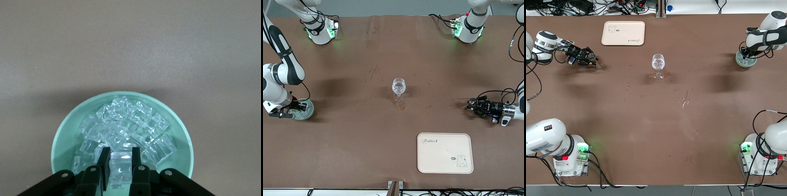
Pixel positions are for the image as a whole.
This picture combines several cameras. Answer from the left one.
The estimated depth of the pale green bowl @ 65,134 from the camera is 0.157 m.
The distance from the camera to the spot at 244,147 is 0.199 m.
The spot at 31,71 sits 0.188 m from the camera.
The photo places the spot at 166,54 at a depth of 0.186 m.
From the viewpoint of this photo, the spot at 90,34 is 0.183 m away.
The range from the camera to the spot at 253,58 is 0.186 m.
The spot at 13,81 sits 0.190 m from the camera.
